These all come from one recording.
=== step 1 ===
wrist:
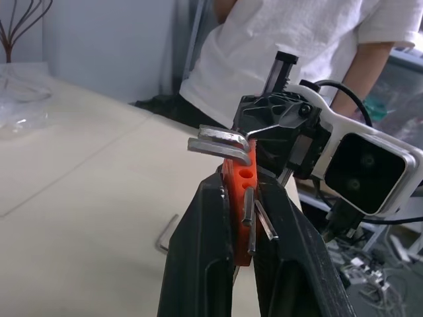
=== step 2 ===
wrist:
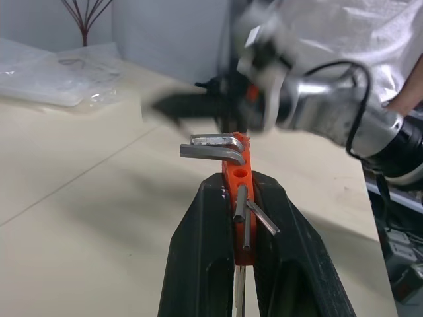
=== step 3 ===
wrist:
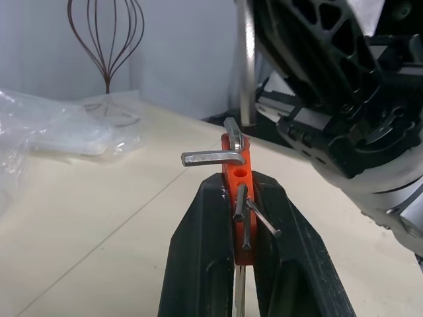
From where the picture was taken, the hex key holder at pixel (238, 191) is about eight centimetres away.
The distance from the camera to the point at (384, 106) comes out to ten centimetres.
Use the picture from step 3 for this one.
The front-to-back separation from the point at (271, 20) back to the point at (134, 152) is forty-four centimetres.
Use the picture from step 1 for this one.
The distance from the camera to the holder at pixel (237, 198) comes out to seven centimetres.
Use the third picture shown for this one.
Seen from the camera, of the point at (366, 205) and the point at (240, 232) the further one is the point at (366, 205).
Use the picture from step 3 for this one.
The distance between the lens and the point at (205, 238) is six centimetres.
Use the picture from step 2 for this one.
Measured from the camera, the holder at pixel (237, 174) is nine centimetres away.
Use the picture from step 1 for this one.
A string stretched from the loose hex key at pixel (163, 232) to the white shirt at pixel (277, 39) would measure fifty-three centimetres.
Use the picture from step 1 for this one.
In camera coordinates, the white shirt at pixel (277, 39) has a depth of sixty-two centimetres.
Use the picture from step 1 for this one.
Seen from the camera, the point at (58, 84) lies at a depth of seventy-one centimetres.
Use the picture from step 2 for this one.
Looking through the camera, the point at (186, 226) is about seven centimetres away.
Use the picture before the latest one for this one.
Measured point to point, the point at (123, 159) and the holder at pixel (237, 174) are thirty-two centimetres apart.
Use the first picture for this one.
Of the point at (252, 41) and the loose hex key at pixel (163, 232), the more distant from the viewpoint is the point at (252, 41).
